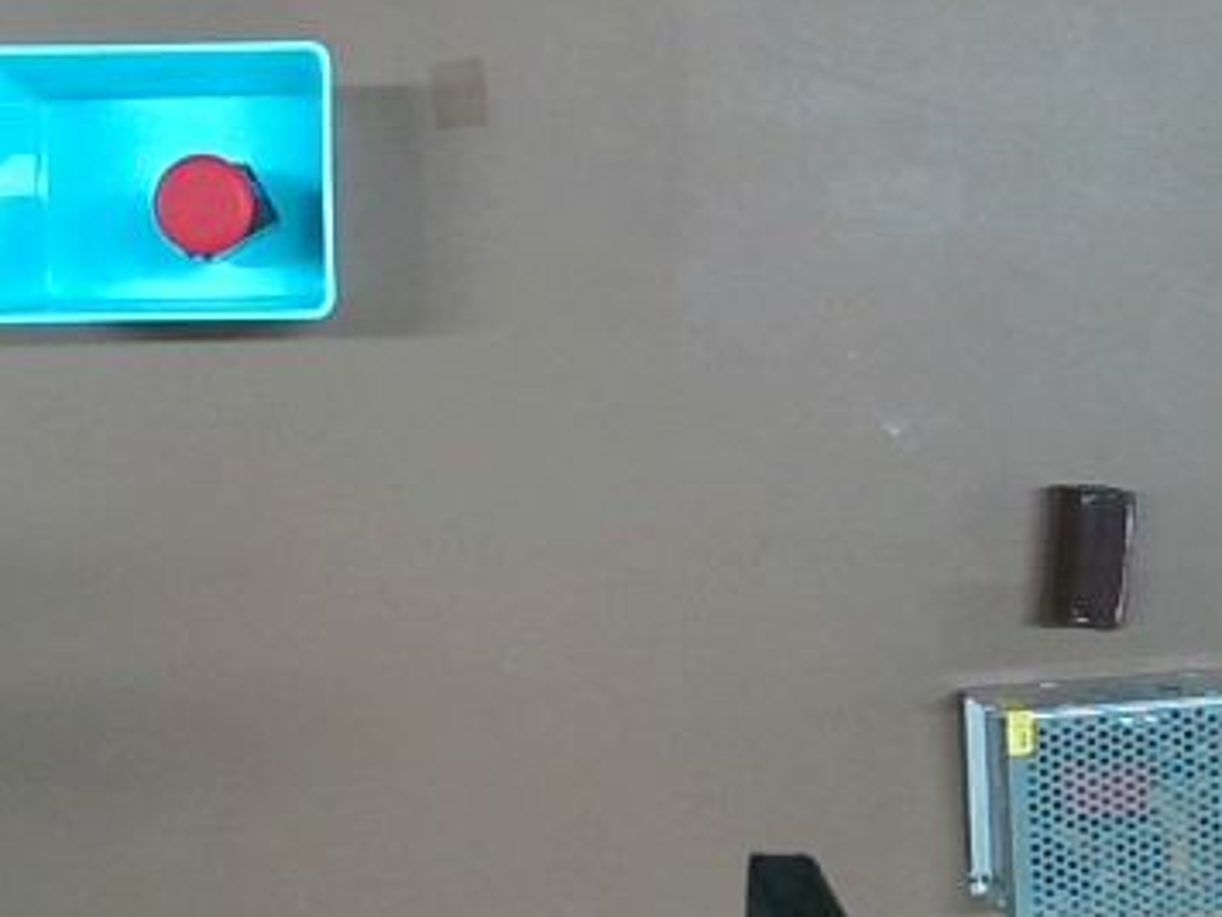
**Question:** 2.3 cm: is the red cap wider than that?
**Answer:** yes

